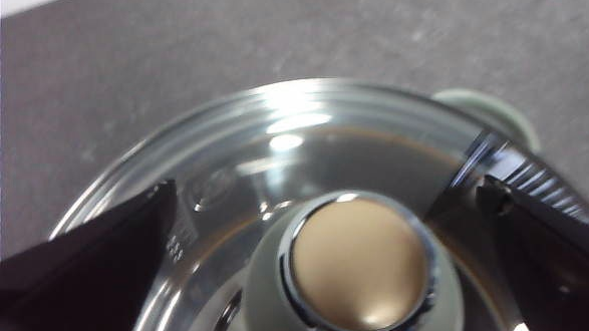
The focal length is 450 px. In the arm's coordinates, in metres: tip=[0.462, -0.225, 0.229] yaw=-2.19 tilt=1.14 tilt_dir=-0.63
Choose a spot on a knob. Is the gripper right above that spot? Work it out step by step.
Knob: at (360, 265)
Going straight down, the gripper lands at: (328, 216)
Offset right in the picture ≈ 0.010 m
Offset up in the picture ≈ -0.015 m
Picture right, in the arm's axes = (cos(yaw), sin(yaw)) = (cos(-2.19), sin(-2.19)) = (-0.580, -0.814)
Picture up, in the arm's axes = (-sin(yaw), cos(yaw)) = (0.814, -0.580)
Move = offset right * picture right + offset up * picture up = 0.010 * (-0.580, -0.814) + (-0.015) * (0.814, -0.580) = (-0.018, 0.001) m
Target = tip + move = (0.462, -0.225) + (-0.018, 0.001) = (0.444, -0.224) m
Length of the move = sqrt((-0.018)^2 + 0.001^2) = 0.018 m
Lined up (within 0.02 m)? 0.018 < 0.02, so yes
